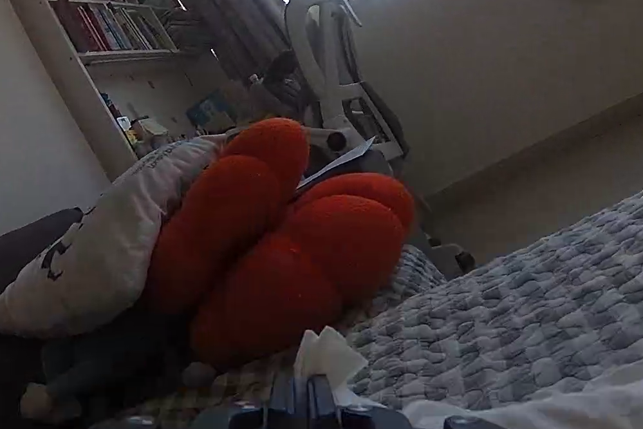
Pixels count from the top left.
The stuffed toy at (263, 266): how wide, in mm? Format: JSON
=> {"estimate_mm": 312}
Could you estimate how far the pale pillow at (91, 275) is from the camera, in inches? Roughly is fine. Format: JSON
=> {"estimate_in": 22}
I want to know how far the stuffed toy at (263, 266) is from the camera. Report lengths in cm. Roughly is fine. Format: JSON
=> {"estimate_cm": 54}
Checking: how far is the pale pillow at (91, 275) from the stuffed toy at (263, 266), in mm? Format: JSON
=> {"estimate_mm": 224}
